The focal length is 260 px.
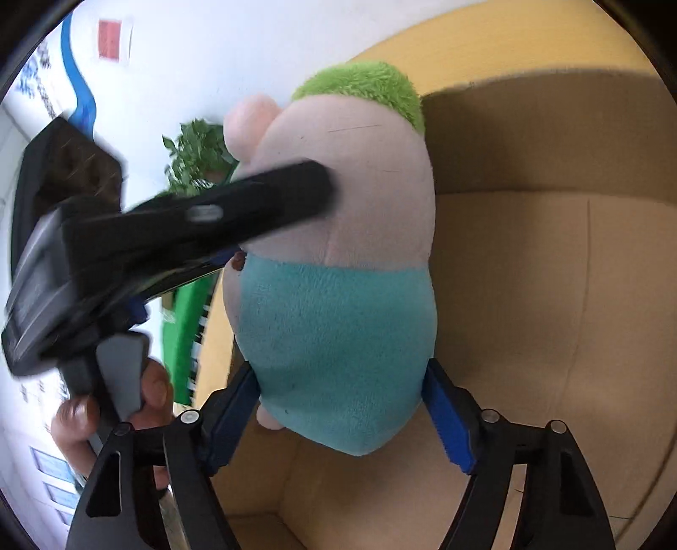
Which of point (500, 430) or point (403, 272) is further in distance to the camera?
point (403, 272)

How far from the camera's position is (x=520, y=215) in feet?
0.413

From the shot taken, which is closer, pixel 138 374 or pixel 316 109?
pixel 316 109

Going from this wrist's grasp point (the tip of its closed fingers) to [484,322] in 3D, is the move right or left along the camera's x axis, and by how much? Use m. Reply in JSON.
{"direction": "right", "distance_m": 0.081}

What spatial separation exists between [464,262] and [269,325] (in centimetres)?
12.3

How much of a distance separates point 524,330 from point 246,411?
0.140 m

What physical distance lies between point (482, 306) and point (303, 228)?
11.0 centimetres

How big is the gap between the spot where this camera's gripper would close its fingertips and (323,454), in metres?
0.120

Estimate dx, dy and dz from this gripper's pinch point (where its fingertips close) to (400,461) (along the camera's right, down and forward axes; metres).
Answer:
(0.039, 0.075, 0.012)

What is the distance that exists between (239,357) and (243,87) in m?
1.052

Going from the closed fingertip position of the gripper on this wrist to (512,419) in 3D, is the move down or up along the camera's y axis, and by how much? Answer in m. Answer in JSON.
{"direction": "down", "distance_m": 0.030}

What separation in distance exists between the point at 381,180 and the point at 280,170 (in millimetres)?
35

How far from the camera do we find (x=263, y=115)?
8.6 centimetres

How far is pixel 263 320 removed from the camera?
0.094m

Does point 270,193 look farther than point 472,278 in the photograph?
No

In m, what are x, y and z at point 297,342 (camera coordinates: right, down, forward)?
(-0.015, 0.018, 0.092)

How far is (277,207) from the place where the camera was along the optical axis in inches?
3.25

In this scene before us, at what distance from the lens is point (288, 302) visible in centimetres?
9.0

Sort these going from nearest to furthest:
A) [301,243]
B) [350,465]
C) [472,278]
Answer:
1. [301,243]
2. [472,278]
3. [350,465]

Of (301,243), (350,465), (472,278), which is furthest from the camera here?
(350,465)

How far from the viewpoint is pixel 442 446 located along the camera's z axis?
126 mm

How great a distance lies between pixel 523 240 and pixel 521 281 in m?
0.025

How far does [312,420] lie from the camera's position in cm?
10.1

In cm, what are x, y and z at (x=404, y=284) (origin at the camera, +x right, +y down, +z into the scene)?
(2.4, -0.2, 9.3)

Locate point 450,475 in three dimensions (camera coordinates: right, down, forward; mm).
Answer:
(65, 108, 114)

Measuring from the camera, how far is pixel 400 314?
0.092m

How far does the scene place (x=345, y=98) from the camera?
76mm
